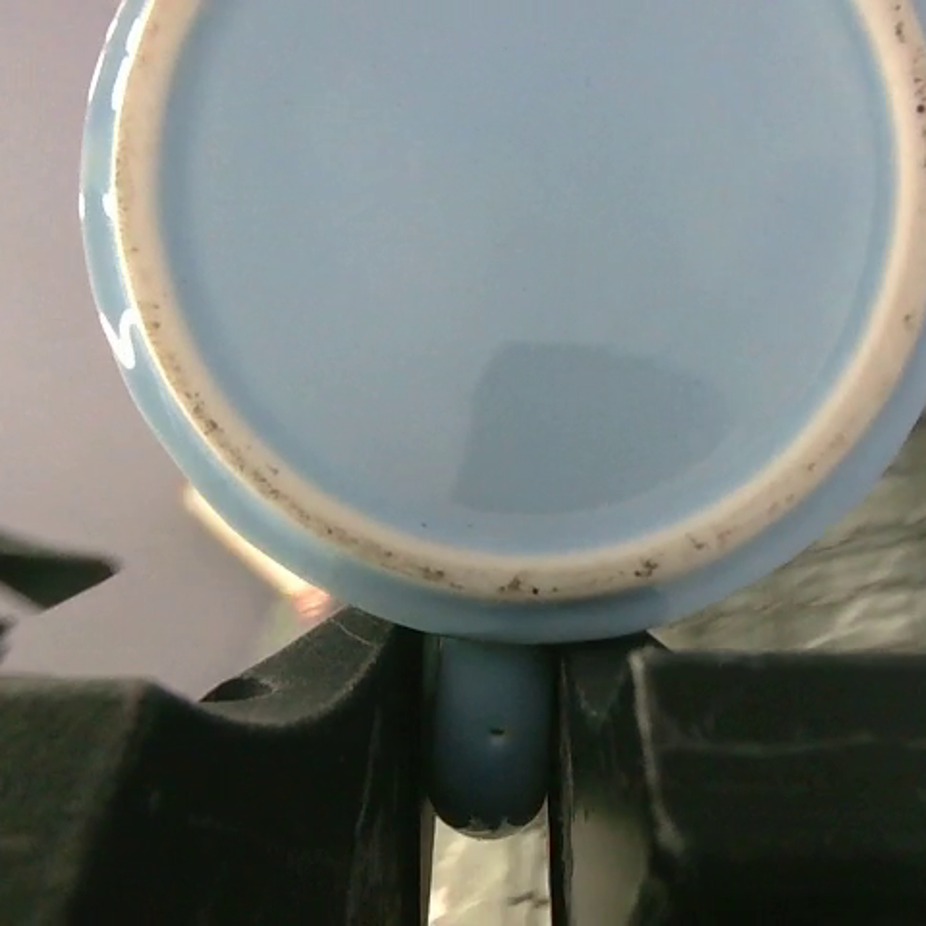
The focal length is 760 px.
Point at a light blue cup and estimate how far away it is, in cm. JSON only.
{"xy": [529, 317], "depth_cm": 8.1}
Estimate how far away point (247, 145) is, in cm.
8.2
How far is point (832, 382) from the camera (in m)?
0.079
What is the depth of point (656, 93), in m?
0.081
